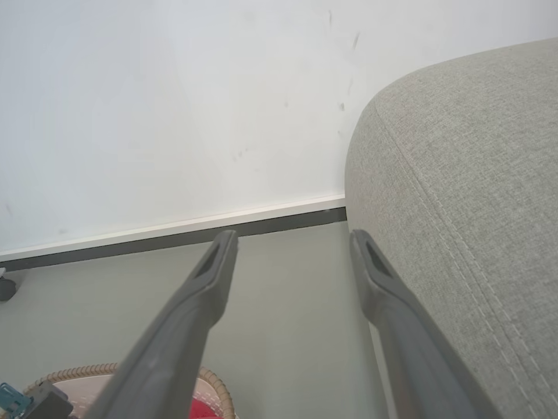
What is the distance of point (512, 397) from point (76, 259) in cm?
90.3

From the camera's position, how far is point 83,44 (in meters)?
0.451

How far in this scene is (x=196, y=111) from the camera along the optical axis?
19.55 inches

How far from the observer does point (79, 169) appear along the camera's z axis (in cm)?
59.0

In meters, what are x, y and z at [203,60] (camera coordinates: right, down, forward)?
(-0.113, -0.225, 0.448)

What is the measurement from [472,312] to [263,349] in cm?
40.3

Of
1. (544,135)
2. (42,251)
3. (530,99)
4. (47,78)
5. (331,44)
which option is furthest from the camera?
(42,251)

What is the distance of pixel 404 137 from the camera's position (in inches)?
8.63

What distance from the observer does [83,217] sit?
0.668 meters

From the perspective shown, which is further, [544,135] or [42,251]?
[42,251]

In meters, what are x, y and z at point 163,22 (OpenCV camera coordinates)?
(-0.163, -0.264, 0.423)

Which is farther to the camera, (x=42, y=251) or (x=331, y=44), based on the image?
(x=42, y=251)

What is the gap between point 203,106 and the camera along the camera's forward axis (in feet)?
1.610

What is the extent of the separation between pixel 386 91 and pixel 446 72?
0.060 m

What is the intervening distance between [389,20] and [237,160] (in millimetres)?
327

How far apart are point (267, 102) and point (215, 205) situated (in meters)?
0.247

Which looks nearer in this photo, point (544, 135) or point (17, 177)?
point (544, 135)

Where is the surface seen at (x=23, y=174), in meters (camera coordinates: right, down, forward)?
(-0.525, -0.071, 0.607)

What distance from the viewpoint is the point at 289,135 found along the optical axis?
0.506 m

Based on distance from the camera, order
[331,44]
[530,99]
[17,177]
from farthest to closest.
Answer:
[17,177] → [331,44] → [530,99]

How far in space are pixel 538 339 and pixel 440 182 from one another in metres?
0.100

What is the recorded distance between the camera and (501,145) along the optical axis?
152 millimetres

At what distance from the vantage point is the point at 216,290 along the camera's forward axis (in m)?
0.085
